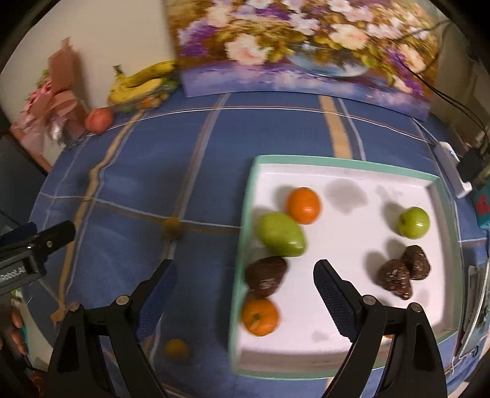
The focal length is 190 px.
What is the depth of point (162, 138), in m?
0.299
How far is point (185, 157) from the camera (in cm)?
26.6
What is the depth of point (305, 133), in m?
0.252
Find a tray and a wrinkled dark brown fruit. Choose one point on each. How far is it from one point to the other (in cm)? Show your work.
Tray: at (363, 197), depth ~ 20.1 cm
Wrinkled dark brown fruit: at (264, 274), depth ~ 15.4 cm
Offset in the image plane ~ 14.9 cm
Depth offset = 20.1 - 15.4 = 4.7 cm
Straight-line distance = sqrt(offset in the image plane**2 + depth offset**2) = sqrt(14.9**2 + 4.7**2) = 15.6 cm
